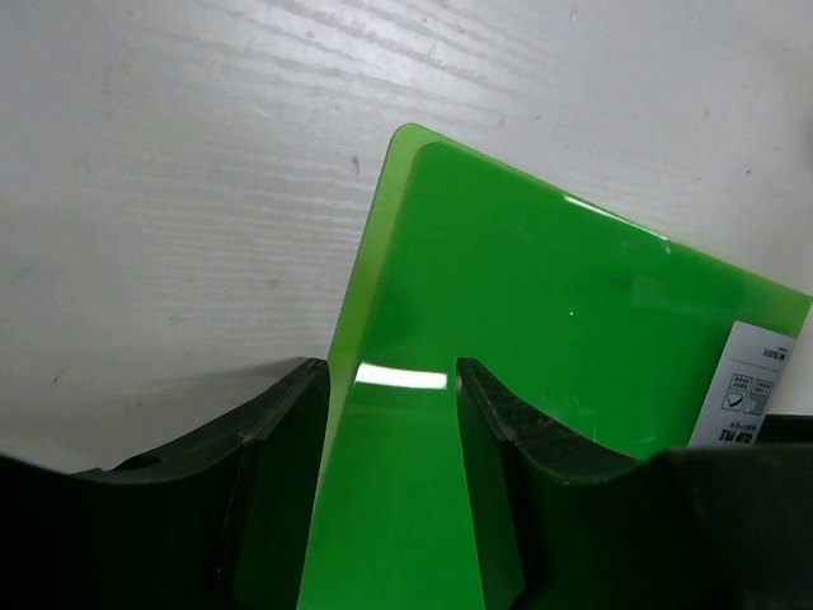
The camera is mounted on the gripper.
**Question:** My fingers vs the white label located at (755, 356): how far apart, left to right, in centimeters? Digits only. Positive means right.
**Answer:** 18.8

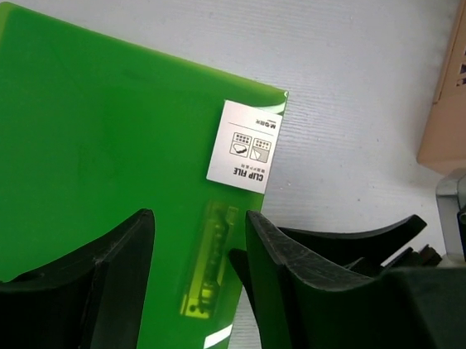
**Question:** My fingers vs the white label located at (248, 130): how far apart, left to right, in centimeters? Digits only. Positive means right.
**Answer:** 3.9

